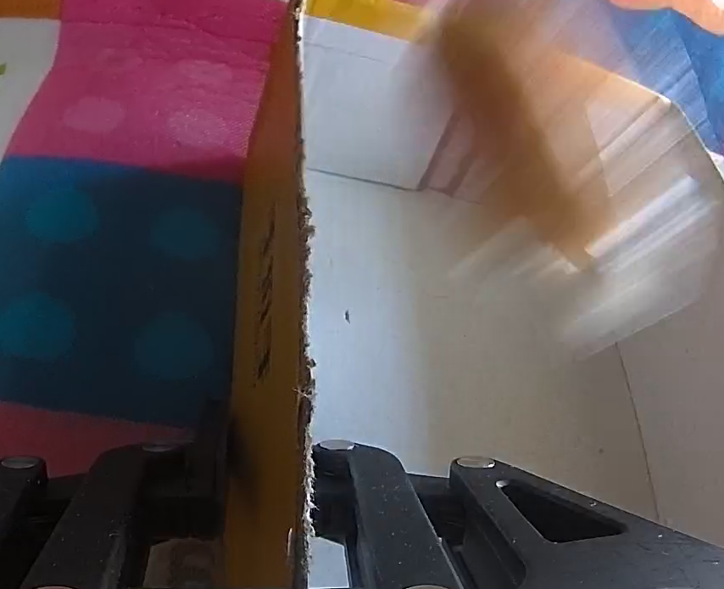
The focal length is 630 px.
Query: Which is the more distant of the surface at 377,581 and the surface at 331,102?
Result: The surface at 331,102.
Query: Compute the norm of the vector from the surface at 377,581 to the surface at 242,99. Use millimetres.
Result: 220 mm.
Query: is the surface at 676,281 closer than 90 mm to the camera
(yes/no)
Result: No.
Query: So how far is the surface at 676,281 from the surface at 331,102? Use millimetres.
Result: 132 mm.
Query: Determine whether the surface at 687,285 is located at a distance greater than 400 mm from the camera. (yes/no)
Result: No.
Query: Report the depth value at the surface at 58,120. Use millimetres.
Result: 215 mm.
